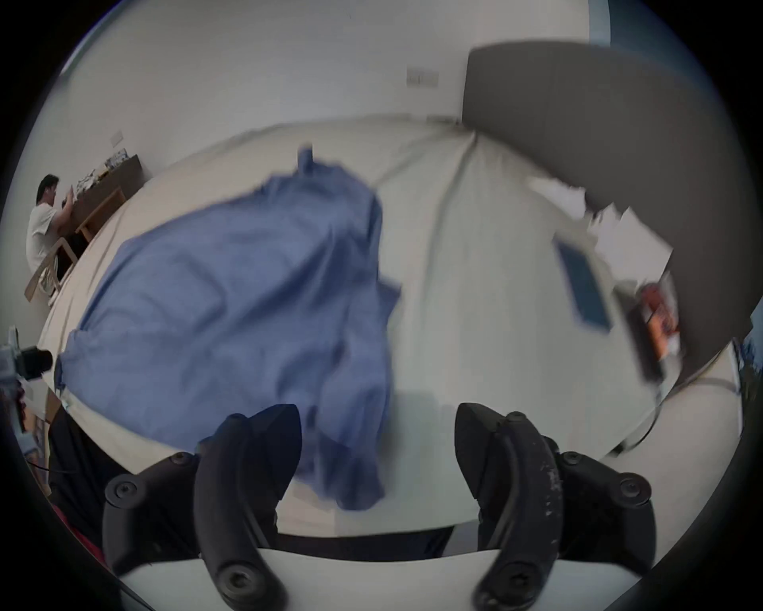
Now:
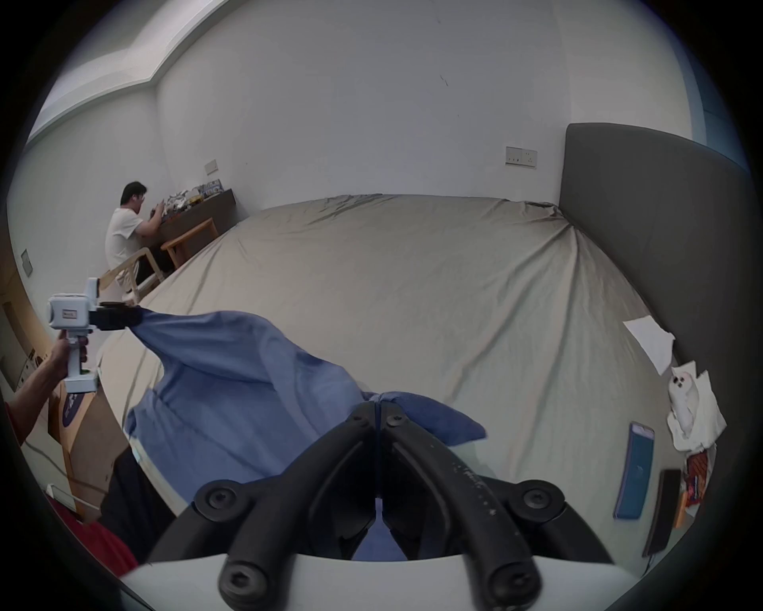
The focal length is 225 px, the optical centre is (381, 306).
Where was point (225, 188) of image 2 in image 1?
[130, 155]
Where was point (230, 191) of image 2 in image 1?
[136, 157]
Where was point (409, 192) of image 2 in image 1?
[311, 118]
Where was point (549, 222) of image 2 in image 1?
[449, 128]
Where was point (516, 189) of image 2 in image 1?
[418, 106]
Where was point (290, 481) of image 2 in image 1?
on the gripper
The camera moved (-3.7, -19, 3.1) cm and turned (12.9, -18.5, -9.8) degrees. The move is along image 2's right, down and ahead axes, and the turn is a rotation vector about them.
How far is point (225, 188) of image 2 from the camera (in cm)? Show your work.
Match in image 1: (130, 155)
Lens distortion: too large to triangulate
Estimated depth ≈ 139.8 cm
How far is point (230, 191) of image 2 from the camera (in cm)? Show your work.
Match in image 1: (136, 157)
Lens distortion: too large to triangulate
Estimated depth ≈ 139.8 cm
